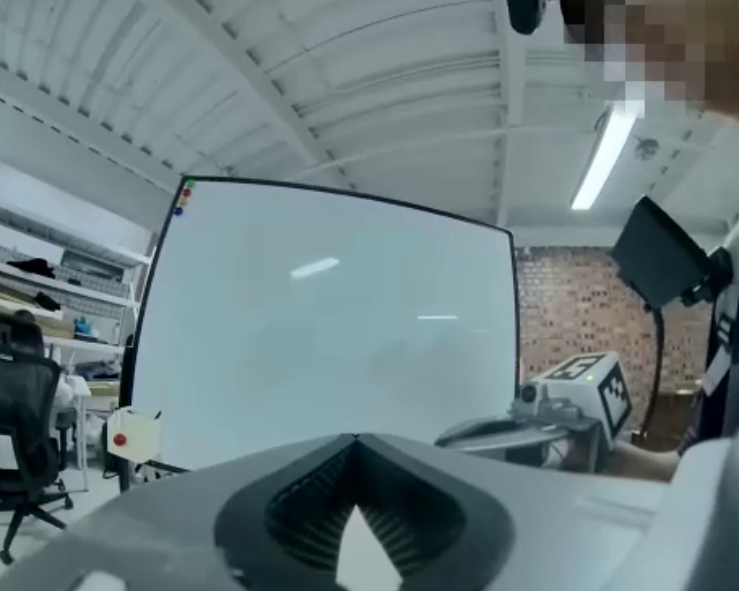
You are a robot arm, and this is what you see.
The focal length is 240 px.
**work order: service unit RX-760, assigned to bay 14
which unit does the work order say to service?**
unit RX-760

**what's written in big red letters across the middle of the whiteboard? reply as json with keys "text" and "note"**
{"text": null, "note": "there are no red letters on the whiteboard, its surface is blank apart from some reflections"}

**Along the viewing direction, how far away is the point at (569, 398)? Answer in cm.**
16.9cm

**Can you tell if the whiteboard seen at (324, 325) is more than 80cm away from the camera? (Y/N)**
N

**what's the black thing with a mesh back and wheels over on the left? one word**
chair

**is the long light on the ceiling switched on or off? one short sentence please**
the ceiling light is switched on.

